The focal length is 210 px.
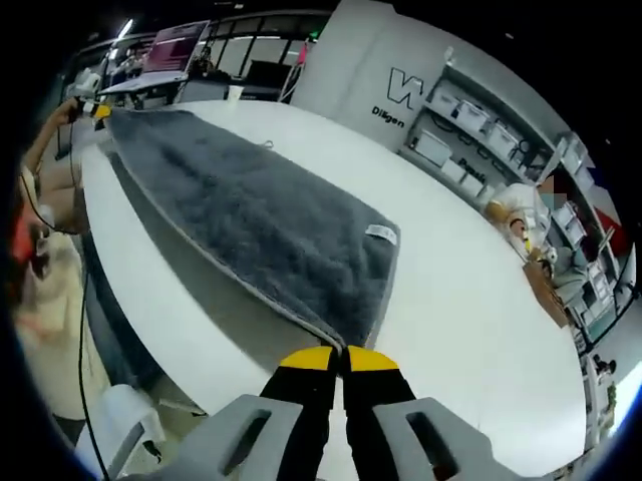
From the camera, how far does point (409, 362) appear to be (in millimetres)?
186

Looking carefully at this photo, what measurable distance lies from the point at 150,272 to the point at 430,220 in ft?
1.815

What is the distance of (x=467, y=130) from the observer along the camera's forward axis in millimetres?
1471

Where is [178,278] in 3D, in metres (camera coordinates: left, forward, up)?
(0.140, 0.155, -0.026)

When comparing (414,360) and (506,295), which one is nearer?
(414,360)

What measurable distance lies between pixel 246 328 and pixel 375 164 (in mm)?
652

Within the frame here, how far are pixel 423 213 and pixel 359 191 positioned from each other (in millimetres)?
195

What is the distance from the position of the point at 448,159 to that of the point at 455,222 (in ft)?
5.784

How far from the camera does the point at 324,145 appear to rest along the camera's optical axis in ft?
1.996

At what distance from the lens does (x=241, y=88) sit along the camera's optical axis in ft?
2.367

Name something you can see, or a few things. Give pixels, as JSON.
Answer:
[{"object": "small white label", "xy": [381, 232]}]

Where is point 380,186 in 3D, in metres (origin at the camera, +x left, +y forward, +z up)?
(-0.124, 0.511, 0.158)

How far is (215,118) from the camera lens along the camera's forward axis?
0.502 metres

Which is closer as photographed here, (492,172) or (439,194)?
(439,194)

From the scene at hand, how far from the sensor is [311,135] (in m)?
0.647

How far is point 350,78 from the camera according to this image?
2.087 metres

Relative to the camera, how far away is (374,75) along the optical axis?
6.567ft

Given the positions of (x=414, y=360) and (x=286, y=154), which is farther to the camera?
(x=286, y=154)
